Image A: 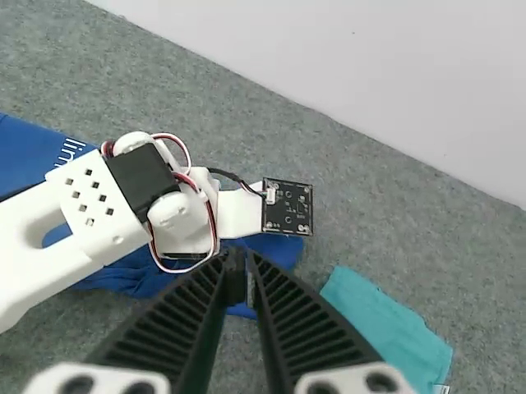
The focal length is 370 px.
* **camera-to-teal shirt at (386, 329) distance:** 392 millimeters.
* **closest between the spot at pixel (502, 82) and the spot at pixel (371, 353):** The spot at pixel (371, 353).
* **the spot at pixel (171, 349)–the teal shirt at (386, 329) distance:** 354 millimeters.
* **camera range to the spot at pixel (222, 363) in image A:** 342 millimeters.
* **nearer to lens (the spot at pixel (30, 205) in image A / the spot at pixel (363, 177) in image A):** The spot at pixel (30, 205) in image A.
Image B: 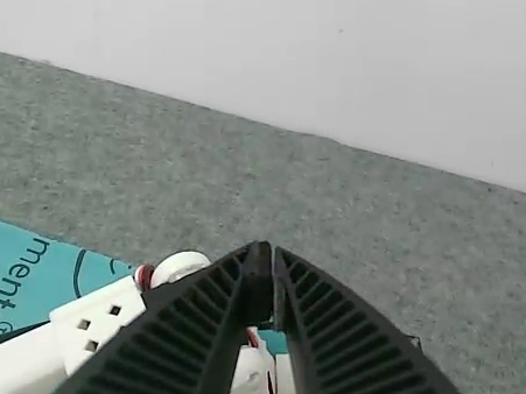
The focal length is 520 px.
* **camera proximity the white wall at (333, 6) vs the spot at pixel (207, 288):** The spot at pixel (207, 288).
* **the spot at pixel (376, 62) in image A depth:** 486 millimeters.
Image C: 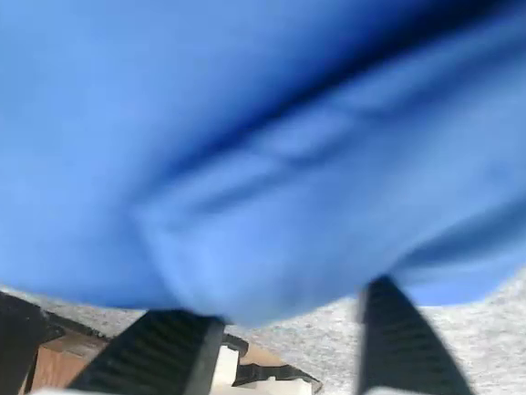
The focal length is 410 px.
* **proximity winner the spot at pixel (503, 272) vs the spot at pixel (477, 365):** The spot at pixel (503, 272).
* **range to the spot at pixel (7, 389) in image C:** 179 millimeters.
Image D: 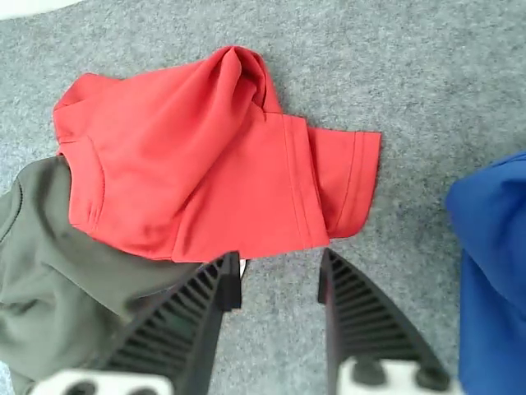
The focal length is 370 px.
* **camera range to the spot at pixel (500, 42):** 266 millimeters.
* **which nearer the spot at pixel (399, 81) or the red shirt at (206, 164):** The red shirt at (206, 164).
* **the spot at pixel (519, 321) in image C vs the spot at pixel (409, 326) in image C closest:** The spot at pixel (409, 326) in image C.
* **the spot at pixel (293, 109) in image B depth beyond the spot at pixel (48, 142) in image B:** 91 millimeters.
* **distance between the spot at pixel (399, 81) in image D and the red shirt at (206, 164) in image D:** 161 millimeters.
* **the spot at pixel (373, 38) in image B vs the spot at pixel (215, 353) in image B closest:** The spot at pixel (215, 353) in image B.
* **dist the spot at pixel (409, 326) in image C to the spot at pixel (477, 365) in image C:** 131 millimeters.
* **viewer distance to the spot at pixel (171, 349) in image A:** 86 millimeters.
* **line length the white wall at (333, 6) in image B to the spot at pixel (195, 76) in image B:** 167 millimeters.
